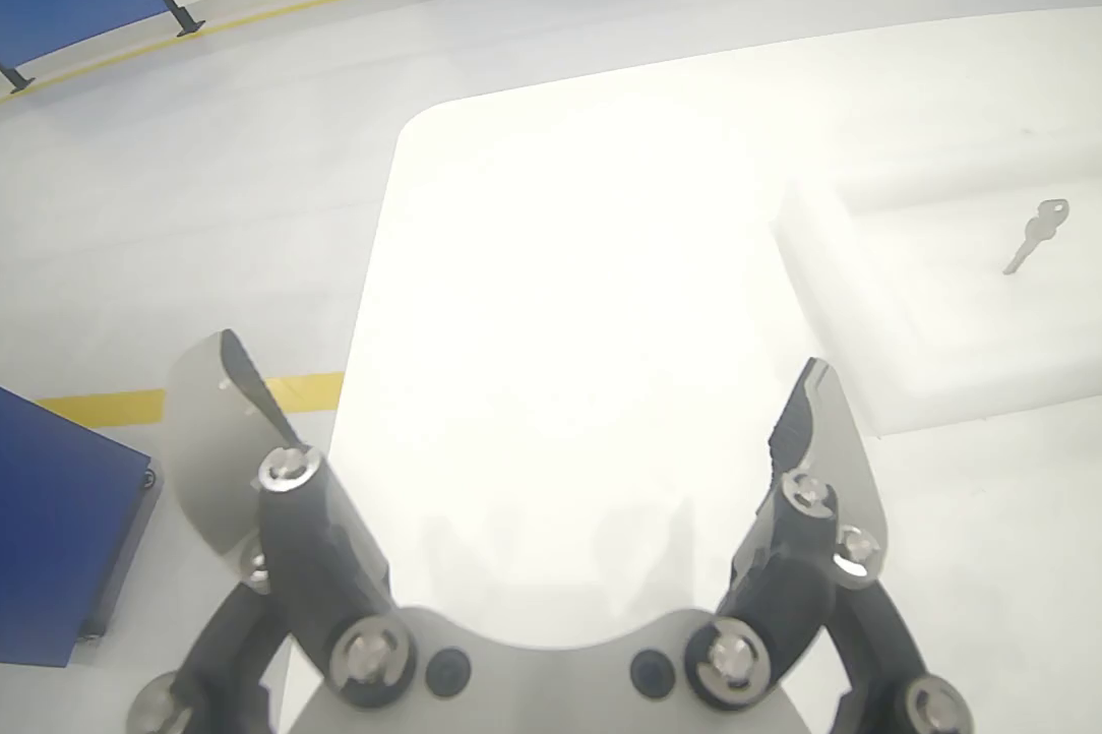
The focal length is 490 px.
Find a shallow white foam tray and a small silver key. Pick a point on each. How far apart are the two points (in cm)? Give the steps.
Shallow white foam tray: pixel (841, 329), depth ≈ 27.0 cm
Small silver key: pixel (1035, 237), depth ≈ 25.7 cm
Offset in the image plane ≈ 12.0 cm
Depth offset = 27.0 - 25.7 = 1.3 cm
Straight-line distance = √(offset in the image plane² + depth offset²) = √(12.0² + 1.3²) = 12.1 cm
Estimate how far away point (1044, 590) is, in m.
0.20
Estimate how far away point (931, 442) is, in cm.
24.1
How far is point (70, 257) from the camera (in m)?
1.72
